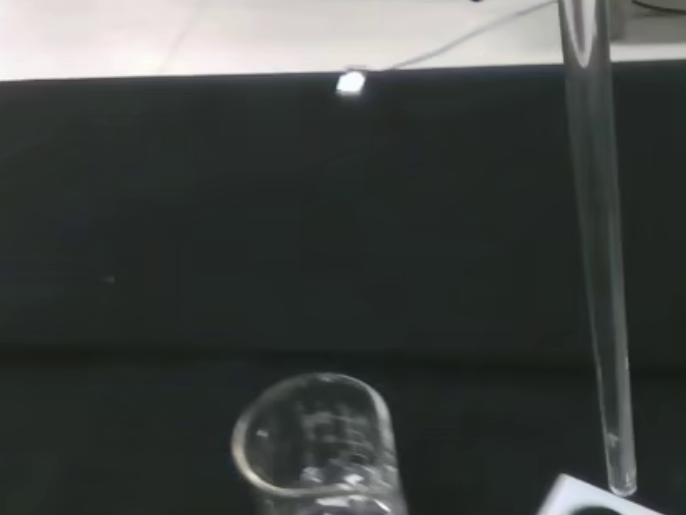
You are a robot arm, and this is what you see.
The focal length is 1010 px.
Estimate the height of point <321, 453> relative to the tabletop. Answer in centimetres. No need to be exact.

approx. 5 cm

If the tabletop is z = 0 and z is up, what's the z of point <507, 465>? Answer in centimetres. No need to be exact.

approx. 0 cm

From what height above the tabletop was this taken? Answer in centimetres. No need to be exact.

approx. 43 cm

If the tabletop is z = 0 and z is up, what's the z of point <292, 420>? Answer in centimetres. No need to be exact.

approx. 8 cm

